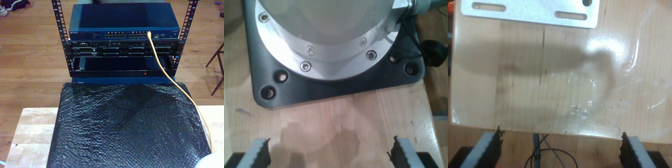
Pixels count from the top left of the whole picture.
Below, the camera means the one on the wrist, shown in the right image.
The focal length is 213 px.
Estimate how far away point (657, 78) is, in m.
0.229
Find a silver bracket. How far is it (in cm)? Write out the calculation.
Position in the image: (531, 14)
Endpoints: (462, 14), (598, 14)
Apparent size = 598 - 462 = 136 px
Real size ~ 13.0 cm
Depth = focal length * real size / apparent size = 213 * 13.0 / 136 = 20.4 cm
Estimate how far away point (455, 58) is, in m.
0.214
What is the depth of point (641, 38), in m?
0.222
